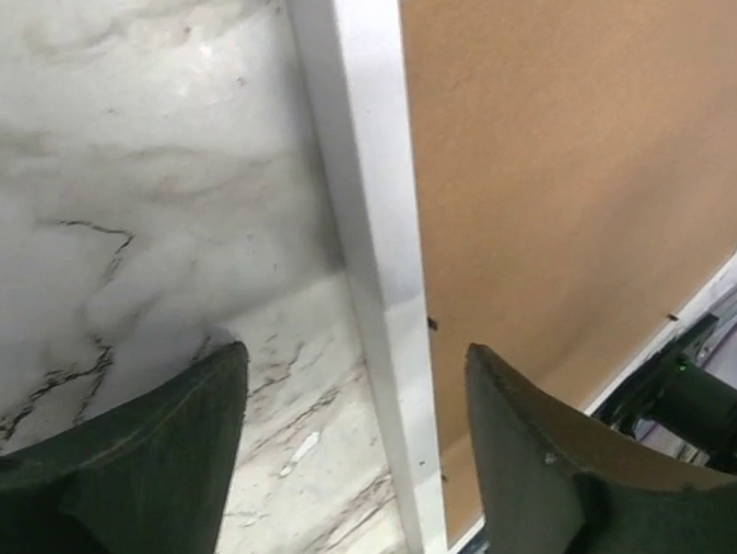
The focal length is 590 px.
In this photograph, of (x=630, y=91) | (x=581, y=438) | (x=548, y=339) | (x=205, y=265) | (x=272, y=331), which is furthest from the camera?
(x=548, y=339)

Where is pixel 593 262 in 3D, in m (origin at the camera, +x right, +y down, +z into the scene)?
(0.107, -0.007, 0.279)

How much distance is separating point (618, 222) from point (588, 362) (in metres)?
0.11

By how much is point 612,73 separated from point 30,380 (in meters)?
0.20

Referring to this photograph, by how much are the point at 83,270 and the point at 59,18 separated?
0.04 meters

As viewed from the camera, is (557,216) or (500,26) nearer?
(500,26)

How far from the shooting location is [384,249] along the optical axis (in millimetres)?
151

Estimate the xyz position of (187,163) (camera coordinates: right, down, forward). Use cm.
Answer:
(-3.6, -2.3, 11.8)

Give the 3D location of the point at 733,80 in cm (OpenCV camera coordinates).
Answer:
(18.1, -9.7, 28.7)

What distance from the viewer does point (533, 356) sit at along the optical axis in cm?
28.5

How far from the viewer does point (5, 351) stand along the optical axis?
0.11 metres

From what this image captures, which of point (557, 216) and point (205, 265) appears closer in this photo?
point (205, 265)

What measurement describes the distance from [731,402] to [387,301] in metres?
0.44

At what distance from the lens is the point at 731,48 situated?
0.873ft

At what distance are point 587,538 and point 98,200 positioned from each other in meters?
0.10

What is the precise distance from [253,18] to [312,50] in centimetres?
1.3

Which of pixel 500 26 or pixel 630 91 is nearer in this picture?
pixel 500 26

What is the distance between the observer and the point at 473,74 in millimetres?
155

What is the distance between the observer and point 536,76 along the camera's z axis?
17.4cm

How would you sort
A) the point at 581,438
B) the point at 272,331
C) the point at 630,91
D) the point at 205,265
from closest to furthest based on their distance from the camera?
1. the point at 581,438
2. the point at 205,265
3. the point at 272,331
4. the point at 630,91

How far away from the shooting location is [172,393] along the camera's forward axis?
0.352ft

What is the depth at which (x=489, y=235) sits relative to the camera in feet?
0.66

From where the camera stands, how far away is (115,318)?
0.407ft
